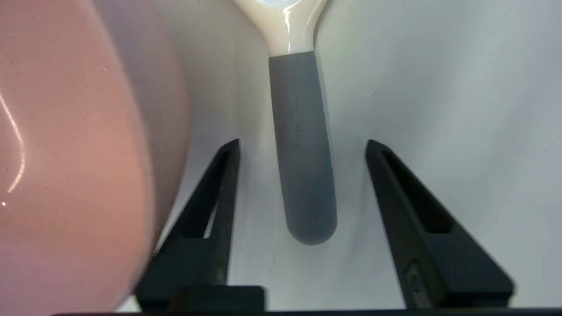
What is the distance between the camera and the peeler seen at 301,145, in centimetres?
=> 12.0 cm
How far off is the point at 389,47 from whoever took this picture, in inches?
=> 4.3 in
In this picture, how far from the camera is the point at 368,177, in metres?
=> 0.134 m
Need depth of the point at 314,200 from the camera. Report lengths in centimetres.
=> 12.8 cm
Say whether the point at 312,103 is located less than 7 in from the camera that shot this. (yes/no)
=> yes
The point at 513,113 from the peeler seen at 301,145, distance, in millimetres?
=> 87 mm
